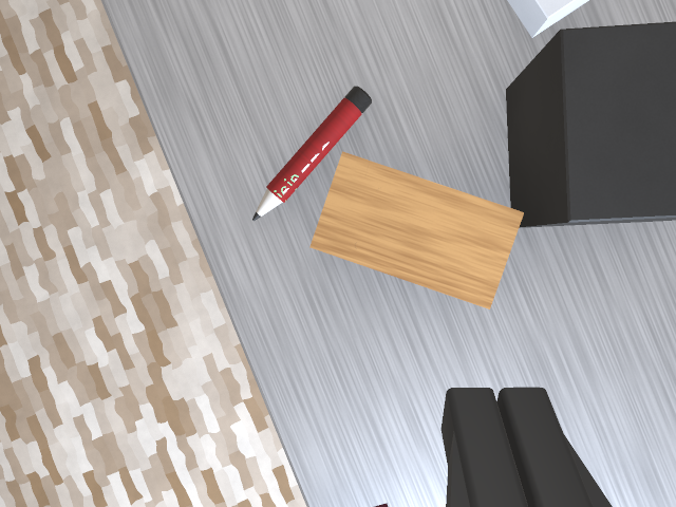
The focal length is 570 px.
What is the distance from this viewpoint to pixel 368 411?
312 mm

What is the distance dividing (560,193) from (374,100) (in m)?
0.122

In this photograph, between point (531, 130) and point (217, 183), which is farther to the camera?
point (217, 183)

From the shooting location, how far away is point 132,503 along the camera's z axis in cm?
109.8

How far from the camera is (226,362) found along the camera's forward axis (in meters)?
1.083

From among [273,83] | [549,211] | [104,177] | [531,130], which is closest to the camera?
[549,211]

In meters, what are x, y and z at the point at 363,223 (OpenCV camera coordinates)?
(0.011, -0.013, 0.253)

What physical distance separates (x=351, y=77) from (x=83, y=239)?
929 millimetres

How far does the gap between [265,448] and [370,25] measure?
0.931 metres

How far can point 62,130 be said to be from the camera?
1.091 metres

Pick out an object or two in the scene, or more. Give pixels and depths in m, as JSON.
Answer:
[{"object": "block", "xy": [416, 230], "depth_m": 0.252}, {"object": "marker", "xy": [314, 150], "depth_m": 0.298}, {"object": "box", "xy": [596, 128], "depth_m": 0.218}]

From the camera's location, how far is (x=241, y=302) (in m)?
0.315

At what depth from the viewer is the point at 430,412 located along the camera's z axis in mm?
311

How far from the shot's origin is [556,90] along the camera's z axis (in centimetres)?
22.6

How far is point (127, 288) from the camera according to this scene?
109.0 cm

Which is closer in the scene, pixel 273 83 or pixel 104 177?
pixel 273 83

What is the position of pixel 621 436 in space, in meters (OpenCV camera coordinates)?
(0.152, 0.098, 0.306)

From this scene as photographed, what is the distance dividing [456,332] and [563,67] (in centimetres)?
14.7
